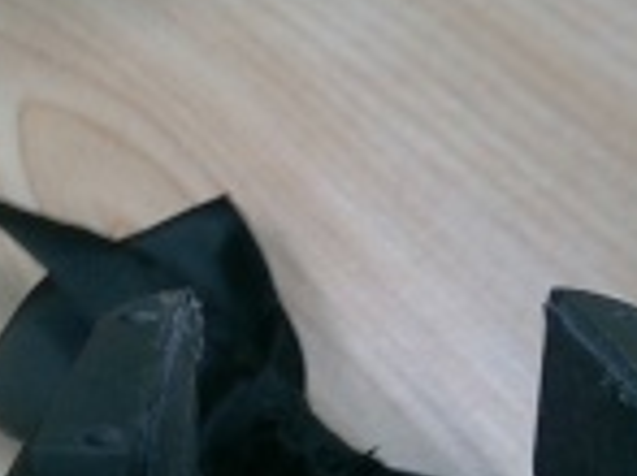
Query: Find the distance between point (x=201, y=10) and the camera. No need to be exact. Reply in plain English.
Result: Seen from the camera, point (x=201, y=10) lies at a depth of 19 centimetres.
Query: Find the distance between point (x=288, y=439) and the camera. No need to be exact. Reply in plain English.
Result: Seen from the camera, point (x=288, y=439) lies at a depth of 10 centimetres.
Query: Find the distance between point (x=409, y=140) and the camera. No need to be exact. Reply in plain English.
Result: Seen from the camera, point (x=409, y=140) lies at a depth of 16 centimetres.
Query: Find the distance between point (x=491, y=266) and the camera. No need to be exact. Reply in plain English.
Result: Seen from the camera, point (x=491, y=266) lies at a depth of 14 centimetres.
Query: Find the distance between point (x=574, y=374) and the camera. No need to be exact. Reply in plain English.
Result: Seen from the camera, point (x=574, y=374) lies at a depth of 9 centimetres.
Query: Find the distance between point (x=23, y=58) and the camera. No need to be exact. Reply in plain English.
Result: Seen from the camera, point (x=23, y=58) lies at a depth of 19 centimetres.
